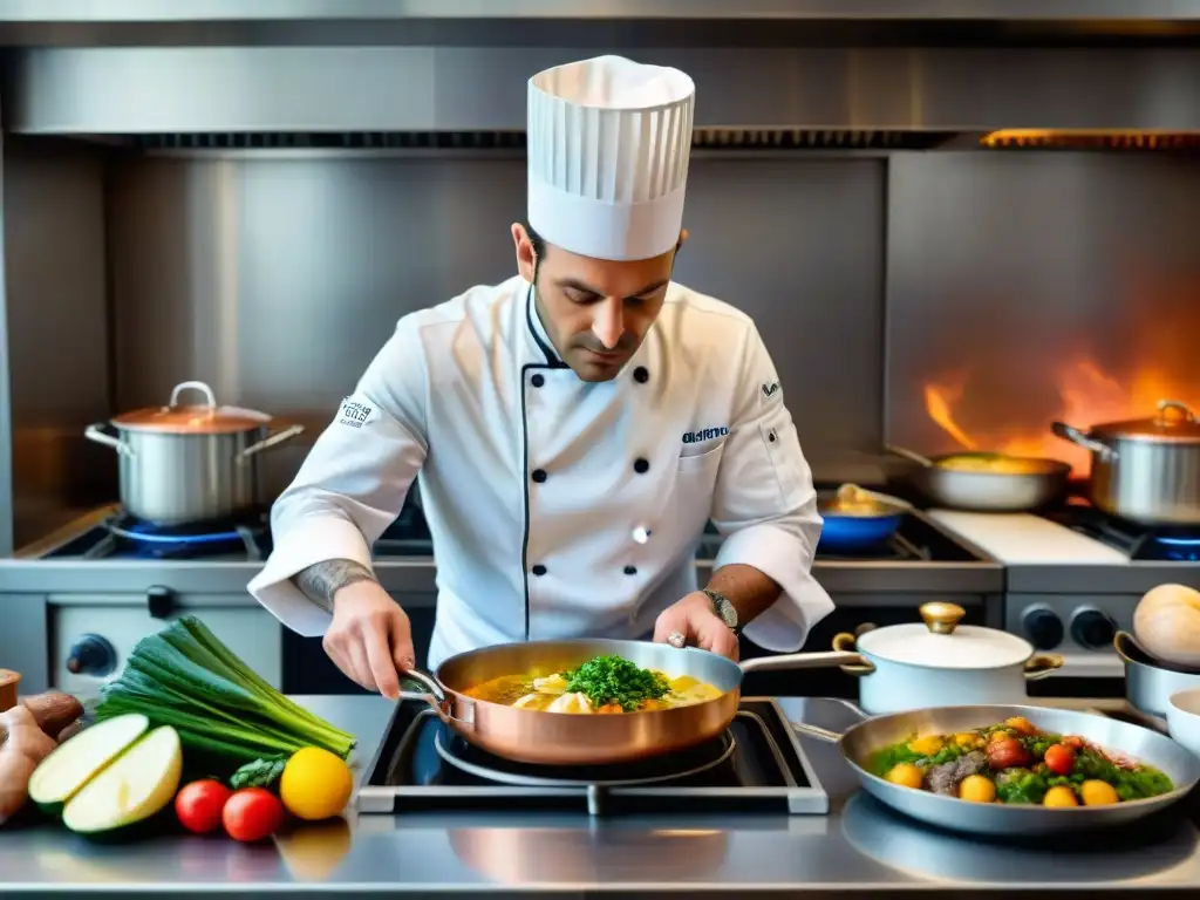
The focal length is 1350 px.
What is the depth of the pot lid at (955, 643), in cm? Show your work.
Endpoints: (856, 643), (1033, 649)
Real span: about 26.4 cm
Span in the image = sqrt((1033 - 856)^2 + (649 - 643)^2) = 177 px
Distance = focal length * real span / span in the image = 1350 * 26.4 / 177 = 201.4 cm
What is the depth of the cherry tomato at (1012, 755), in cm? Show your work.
Endpoints: (987, 753), (1031, 754)
Real span: about 5.2 cm
Span in the image = sqrt((1031 - 987)^2 + (754 - 753)^2) = 44 px
Distance = focal length * real span / span in the image = 1350 * 5.2 / 44 = 159.5 cm
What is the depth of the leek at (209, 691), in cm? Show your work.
Endpoints: (121, 668), (356, 745)
Real span: about 30.9 cm
Span in the image = sqrt((356 - 121)^2 + (745 - 668)^2) = 247 px
Distance = focal length * real span / span in the image = 1350 * 30.9 / 247 = 168.9 cm
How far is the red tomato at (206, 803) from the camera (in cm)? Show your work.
Endpoints: (175, 796), (229, 796)
Real span: about 6.3 cm
Span in the image = 229 - 175 = 54 px
Distance = focal length * real span / span in the image = 1350 * 6.3 / 54 = 157.5 cm
